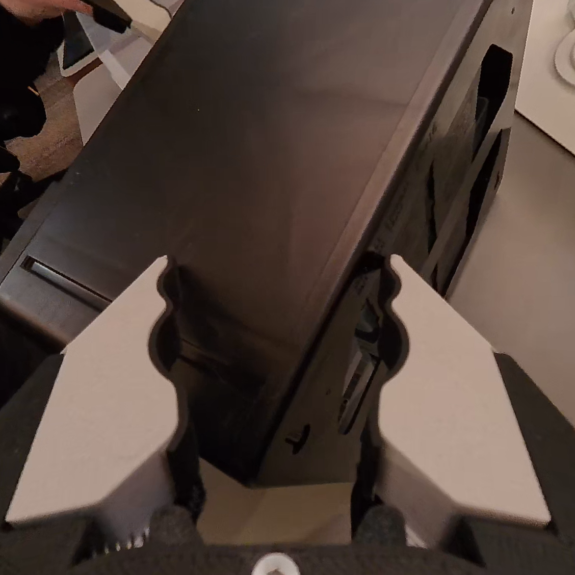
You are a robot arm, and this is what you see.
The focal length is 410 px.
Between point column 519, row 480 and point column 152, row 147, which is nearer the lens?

Point column 519, row 480 sits closer.

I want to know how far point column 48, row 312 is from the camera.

Depth: 15.7 cm.

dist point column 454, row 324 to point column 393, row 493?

approx 4.4 cm

